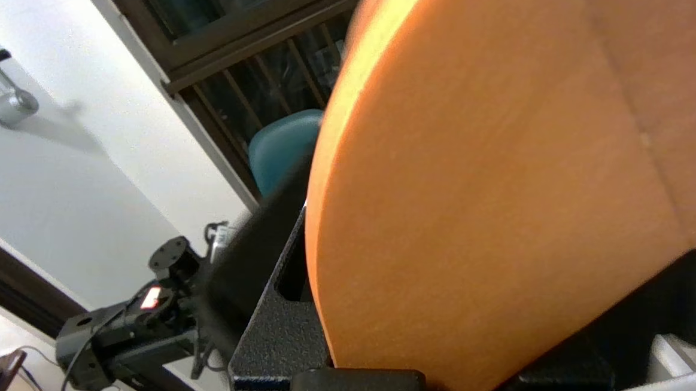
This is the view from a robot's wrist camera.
- Say the depth of pixel [133, 320].
- 0.57 m
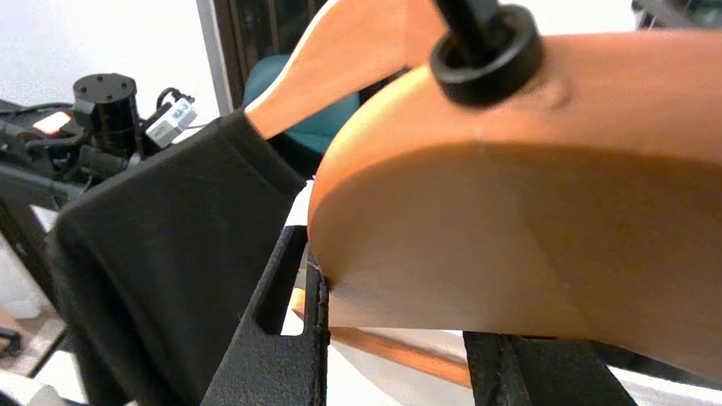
- Say the depth of pixel [0, 137].
- 0.45 m
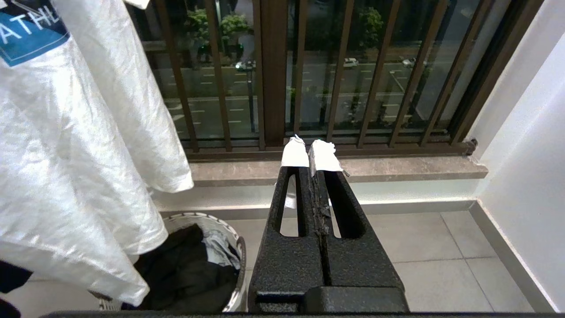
- Say the depth of pixel [217, 254].
- 0.85 m
